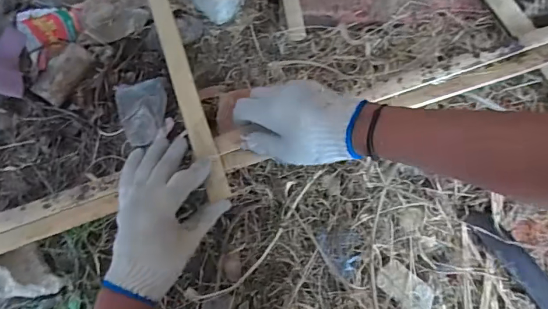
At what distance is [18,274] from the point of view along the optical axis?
0.486 metres

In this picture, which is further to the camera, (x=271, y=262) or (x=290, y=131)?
(x=271, y=262)

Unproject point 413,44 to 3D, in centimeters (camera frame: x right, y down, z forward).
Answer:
(19.5, -15.6, 57.9)

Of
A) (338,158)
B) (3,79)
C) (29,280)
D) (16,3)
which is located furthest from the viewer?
(16,3)

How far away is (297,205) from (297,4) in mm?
283

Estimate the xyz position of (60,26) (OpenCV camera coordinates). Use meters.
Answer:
(-0.334, -0.199, 0.605)

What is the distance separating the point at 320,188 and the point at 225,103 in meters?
0.169

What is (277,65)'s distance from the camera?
575mm

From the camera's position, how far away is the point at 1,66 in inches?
21.48

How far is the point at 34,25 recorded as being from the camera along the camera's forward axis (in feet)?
1.940

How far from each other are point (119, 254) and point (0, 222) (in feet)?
0.546

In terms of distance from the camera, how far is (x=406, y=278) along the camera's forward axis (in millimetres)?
498

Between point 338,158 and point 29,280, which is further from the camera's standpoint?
point 29,280

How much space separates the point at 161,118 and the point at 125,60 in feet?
0.419

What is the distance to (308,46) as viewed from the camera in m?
0.595

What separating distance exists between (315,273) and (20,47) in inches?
20.76

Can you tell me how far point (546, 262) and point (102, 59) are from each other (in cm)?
64.6

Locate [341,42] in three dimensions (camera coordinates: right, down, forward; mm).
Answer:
(98, -165, 599)

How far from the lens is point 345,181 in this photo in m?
0.534

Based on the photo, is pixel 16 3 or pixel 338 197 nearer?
pixel 338 197

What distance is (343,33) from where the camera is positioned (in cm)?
57.9

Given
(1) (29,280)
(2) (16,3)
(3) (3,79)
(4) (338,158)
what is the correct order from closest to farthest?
(4) (338,158)
(1) (29,280)
(3) (3,79)
(2) (16,3)

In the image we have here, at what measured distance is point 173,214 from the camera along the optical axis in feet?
1.396
